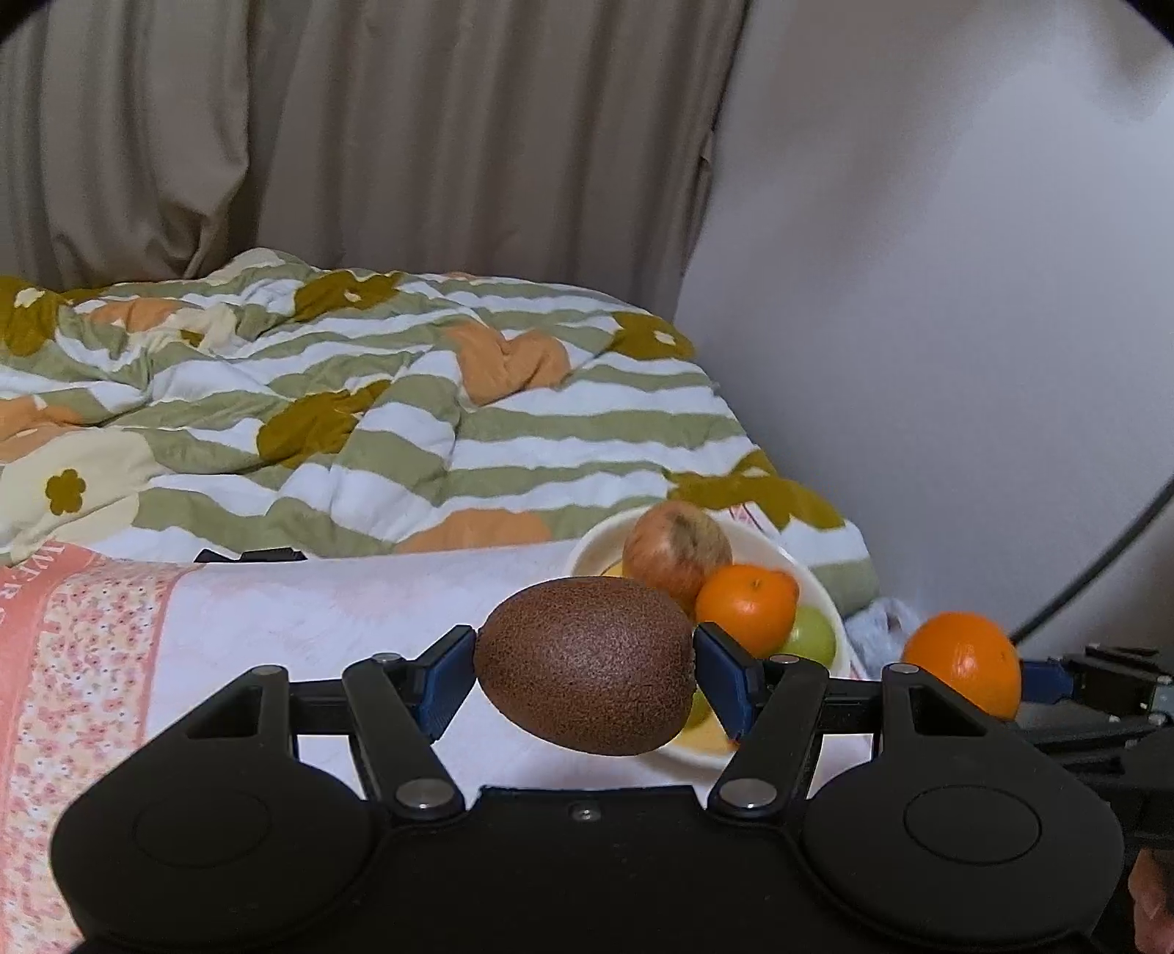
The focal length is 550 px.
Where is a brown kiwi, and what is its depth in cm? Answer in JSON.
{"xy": [585, 660], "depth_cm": 13.4}
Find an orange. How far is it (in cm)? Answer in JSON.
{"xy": [963, 650], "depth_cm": 16.4}
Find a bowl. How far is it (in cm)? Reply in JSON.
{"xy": [593, 548], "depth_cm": 36.1}
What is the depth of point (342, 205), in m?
1.081
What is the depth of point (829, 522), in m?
0.625
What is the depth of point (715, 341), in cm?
122.6
